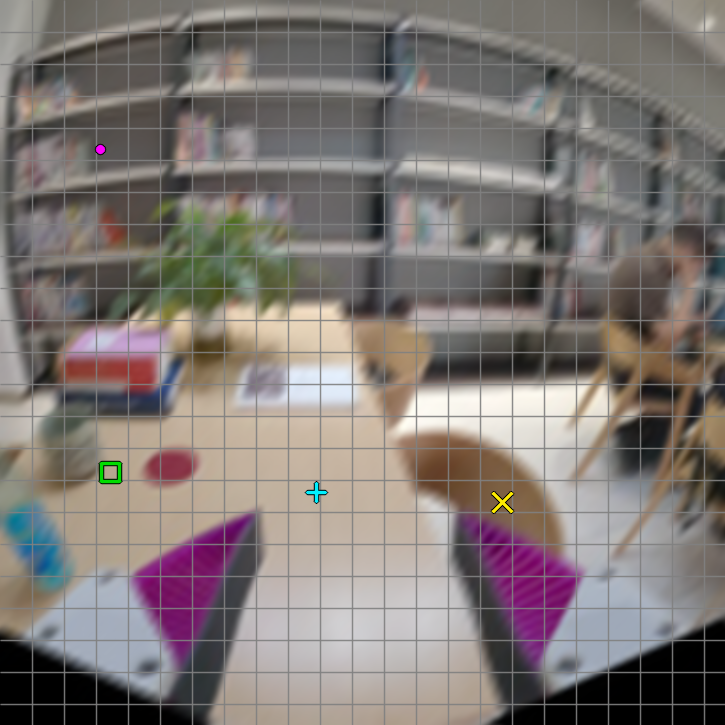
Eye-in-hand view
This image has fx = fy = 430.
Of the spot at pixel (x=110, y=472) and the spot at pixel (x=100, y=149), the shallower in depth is the spot at pixel (x=110, y=472).
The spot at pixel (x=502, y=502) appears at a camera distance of 0.7 meters.
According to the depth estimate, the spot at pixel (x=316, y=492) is 0.6 meters from the camera.
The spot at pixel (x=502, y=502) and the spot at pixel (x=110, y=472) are 0.7 meters apart.
